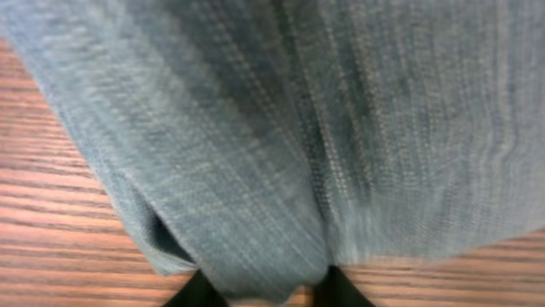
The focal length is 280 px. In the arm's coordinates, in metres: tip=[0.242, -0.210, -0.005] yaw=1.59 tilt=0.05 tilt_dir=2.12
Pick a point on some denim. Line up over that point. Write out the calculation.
Denim: pixel (307, 135)
Spot straight below the gripper: (270, 252)
Error right in the image ≈ 0.011 m
Error up in the image ≈ 0.042 m
Image right, in the arm's axes = (cos(yaw), sin(yaw)) = (cos(1.59), sin(1.59)) = (-0.019, 1.000)
Image up, in the arm's axes = (-sin(yaw), cos(yaw)) = (-1.000, -0.019)
Move = error right × image right + error up × image up = 0.011 × (-0.019, 1.000) + 0.042 × (-1.000, -0.019) = (-0.042, 0.010) m
Goal = tip + move = (0.242, -0.210) + (-0.042, 0.010) = (0.200, -0.200) m
Distance to move = √((-0.042)² + 0.010²) = 0.043 m
Lined up already (within 0.02 m)? 0.043 ≥ 0.02, so no
